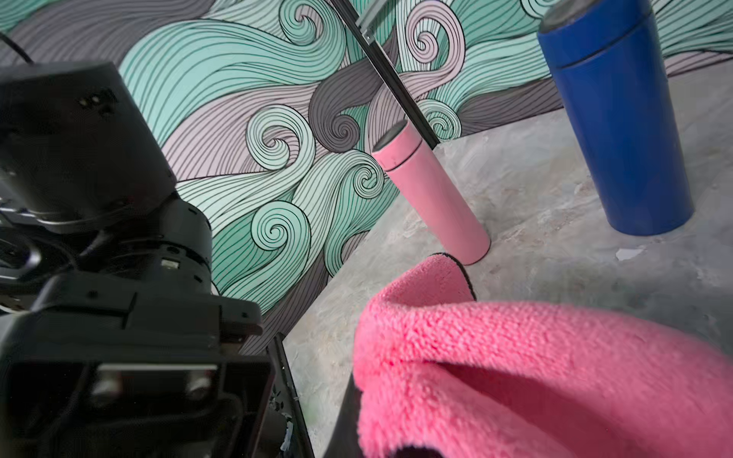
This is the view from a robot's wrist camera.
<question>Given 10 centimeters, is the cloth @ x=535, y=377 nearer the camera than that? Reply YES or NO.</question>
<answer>YES</answer>
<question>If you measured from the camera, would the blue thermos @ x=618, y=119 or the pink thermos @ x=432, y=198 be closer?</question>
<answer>The blue thermos</answer>
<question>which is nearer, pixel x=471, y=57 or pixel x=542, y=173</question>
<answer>Pixel x=542, y=173</answer>
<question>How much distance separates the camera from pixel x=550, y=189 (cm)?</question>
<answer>Around 40.0 centimeters</answer>
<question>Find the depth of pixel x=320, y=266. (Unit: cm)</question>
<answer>Around 76.9 centimeters</answer>
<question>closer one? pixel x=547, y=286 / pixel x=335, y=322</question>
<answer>Pixel x=547, y=286</answer>
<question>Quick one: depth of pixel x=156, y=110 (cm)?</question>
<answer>Around 55.1 centimeters</answer>
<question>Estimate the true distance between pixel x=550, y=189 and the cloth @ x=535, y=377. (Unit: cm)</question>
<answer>Around 42.7 centimeters</answer>
